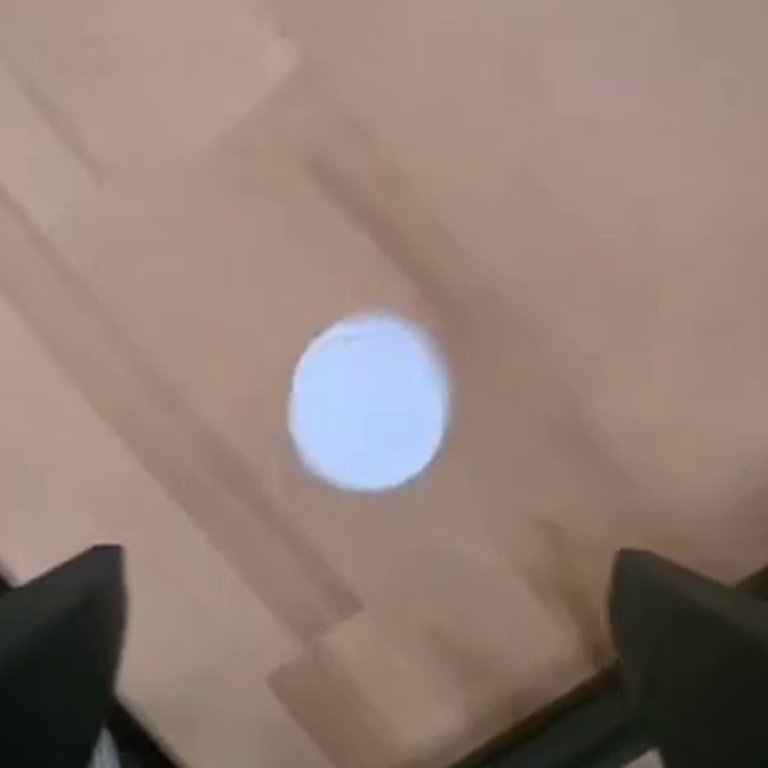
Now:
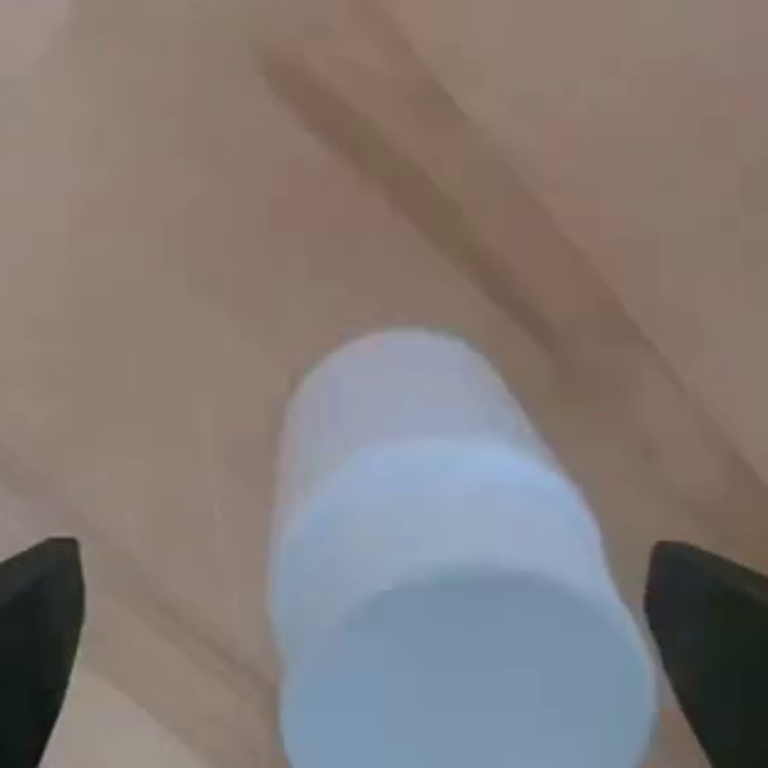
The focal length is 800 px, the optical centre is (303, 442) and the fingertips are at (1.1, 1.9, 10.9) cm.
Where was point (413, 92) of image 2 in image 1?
[388, 179]
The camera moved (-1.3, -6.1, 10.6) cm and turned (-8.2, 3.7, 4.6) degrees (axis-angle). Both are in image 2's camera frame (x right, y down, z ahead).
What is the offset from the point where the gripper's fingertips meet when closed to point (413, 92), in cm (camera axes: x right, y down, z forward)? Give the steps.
Same point in image 1: (388, 179)
Lens distortion: small
Corrected for the turn = (388, 179) rotated by (8.2, -3.7, -4.6) degrees = (312, 42)
Parallax in x = 312 - 413 = -101 px
Pixels from centre = 312 - 303 = 9 px
Depth = (focal length * move right - pixels from centre * move ahead) / parallax = (800 * (-1.3) - 9 * 10.6) / (-101) = (-1040 - 95.4) / (-101) = -1135.4 / (-101) = 11.2 cm
Right of the camera = (x - centre x) * depth / focal length = (413 - 303) * 11.2 / 800 = 1.5 cm
Down from the camera = (y - centre y) * depth / focal length = (92 - 442) * 11.2 / 800 = -4.9 cm
Offset = (right, down, depth) - fingertips = (1.5, -4.9, 11.2) - (1.1, 1.9, 10.9) = (0.4, -6.8, 0.3) cm
Between the fingers? no
